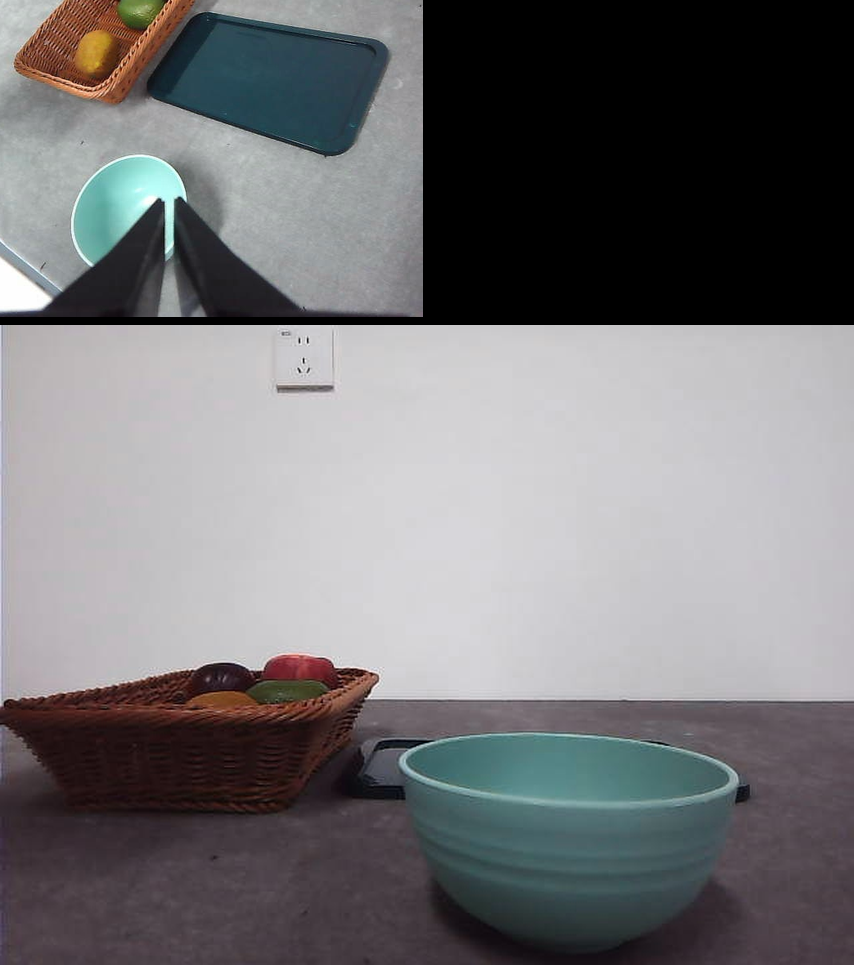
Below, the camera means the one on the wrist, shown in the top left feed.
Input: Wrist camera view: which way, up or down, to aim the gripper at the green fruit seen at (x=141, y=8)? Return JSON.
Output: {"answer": "up"}
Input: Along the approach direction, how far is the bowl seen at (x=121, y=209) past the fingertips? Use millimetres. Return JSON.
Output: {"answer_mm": 245}
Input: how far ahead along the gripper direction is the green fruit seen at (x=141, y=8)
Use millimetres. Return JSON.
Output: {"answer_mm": 445}
